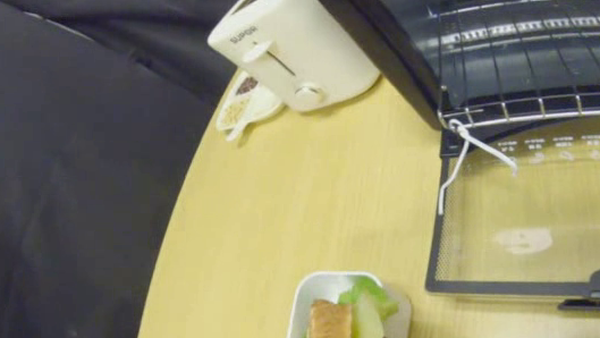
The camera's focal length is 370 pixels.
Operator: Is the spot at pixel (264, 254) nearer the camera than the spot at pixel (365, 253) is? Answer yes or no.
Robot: No.
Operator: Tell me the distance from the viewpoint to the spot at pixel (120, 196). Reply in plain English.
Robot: The camera depth at the spot at pixel (120, 196) is 30.1 inches.
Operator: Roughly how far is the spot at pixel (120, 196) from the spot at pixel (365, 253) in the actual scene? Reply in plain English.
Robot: The spot at pixel (120, 196) and the spot at pixel (365, 253) sit about 26.0 inches from each other.
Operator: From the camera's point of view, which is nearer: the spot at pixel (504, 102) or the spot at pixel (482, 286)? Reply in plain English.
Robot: Looking at the spot at pixel (504, 102) and the spot at pixel (482, 286), the camera sits closer to the spot at pixel (482, 286).
